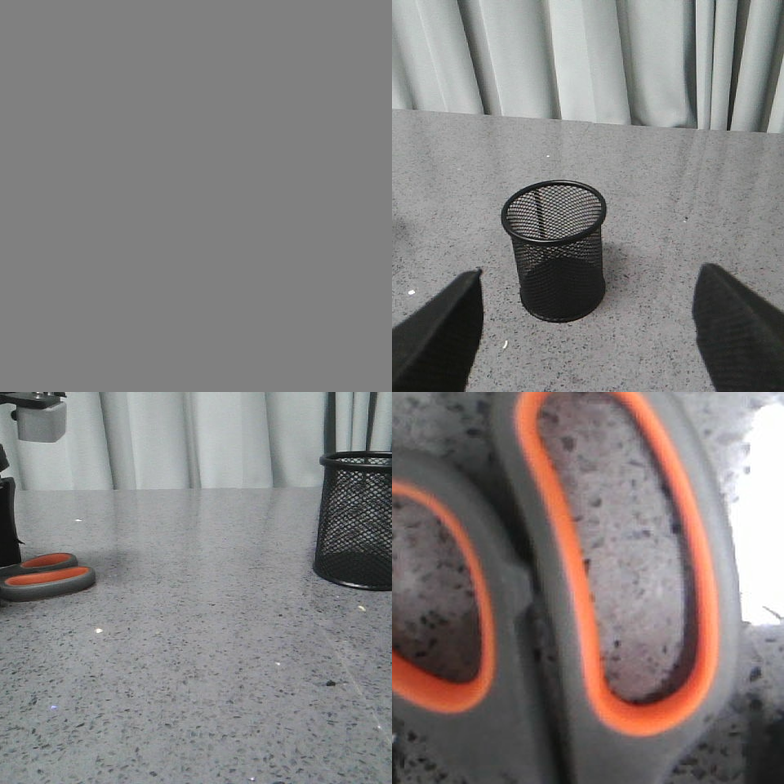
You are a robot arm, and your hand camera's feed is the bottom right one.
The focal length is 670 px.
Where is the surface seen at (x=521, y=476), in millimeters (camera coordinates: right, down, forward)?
(-11, -18, 107)

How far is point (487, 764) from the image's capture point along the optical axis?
0.384ft

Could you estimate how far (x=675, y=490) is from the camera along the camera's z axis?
0.367 ft

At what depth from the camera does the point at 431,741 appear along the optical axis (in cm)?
11.8

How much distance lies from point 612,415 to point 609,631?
0.124 ft

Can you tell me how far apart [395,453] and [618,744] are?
2.42 inches

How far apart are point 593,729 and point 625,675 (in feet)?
0.04

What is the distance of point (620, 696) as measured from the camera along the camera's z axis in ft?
0.40

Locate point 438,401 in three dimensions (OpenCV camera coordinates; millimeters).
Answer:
(-26, -32, 116)

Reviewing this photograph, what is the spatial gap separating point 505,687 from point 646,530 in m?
0.04

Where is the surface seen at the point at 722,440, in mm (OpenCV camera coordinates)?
(23, -25, 114)

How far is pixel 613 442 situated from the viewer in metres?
0.12

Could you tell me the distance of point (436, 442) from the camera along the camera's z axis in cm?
11.7

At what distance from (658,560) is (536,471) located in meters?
0.03

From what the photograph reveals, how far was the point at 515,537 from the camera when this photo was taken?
0.12 meters

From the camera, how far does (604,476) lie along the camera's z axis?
116 mm

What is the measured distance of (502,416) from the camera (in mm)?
107

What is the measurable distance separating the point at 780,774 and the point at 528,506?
0.06 m
